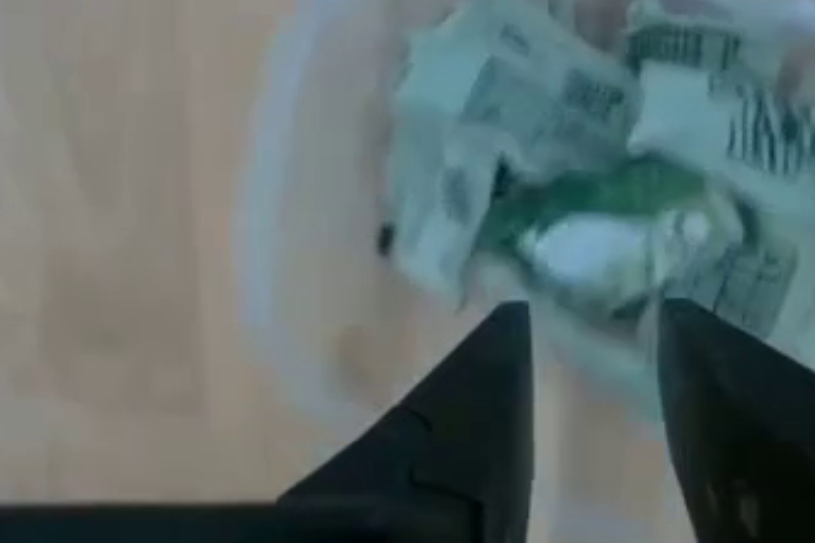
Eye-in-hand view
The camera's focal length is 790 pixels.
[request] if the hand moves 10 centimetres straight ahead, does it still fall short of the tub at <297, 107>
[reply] No
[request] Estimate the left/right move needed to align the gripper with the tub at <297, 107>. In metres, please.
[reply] The left/right displacement of the tub at <297, 107> relative to the tool tip is 0.059 metres left.
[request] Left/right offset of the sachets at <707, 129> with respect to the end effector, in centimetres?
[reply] The arm's lateral step to align the jaws with the sachets at <707, 129> is 2.4 centimetres right.
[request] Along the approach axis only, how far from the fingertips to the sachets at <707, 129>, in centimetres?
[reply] Ignoring sideways offset, the sachets at <707, 129> is ahead of the fingertips along the tool axis by 4.1 centimetres.
